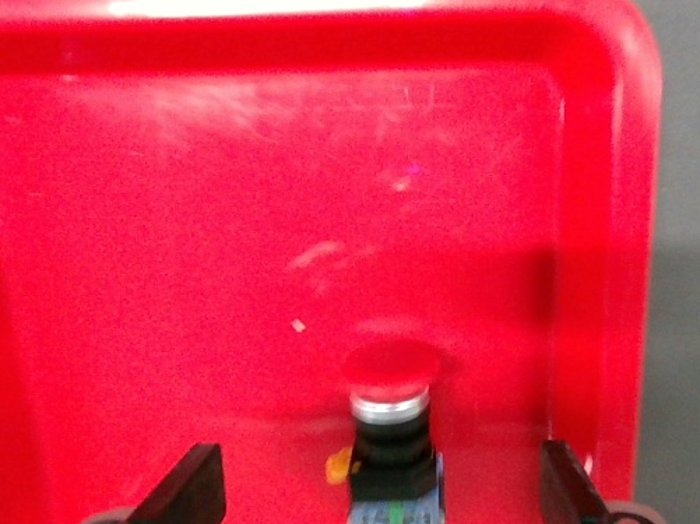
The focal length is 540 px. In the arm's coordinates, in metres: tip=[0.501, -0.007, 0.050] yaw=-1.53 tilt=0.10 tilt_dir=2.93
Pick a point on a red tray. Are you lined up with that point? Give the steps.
Red tray: at (238, 179)
Spot straight below the gripper: (391, 431)
Gap right in the picture ≈ -0.055 m
Gap up in the picture ≈ 0.090 m
Picture right, in the arm's axes = (cos(yaw), sin(yaw)) = (cos(-1.53), sin(-1.53)) = (0.041, -0.999)
Picture up, in the arm's axes = (-sin(yaw), cos(yaw)) = (0.999, 0.041)
Move = gap right * picture right + gap up * picture up = -0.055 * (0.041, -0.999) + 0.090 * (0.999, 0.041) = (0.088, 0.059) m
Goal = tip + move = (0.501, -0.007) + (0.088, 0.059) = (0.589, 0.052) m
Distance to move = sqrt(0.088^2 + 0.059^2) = 0.106 m
Lined up (within 0.02 m)? 0.106 >= 0.02, so no
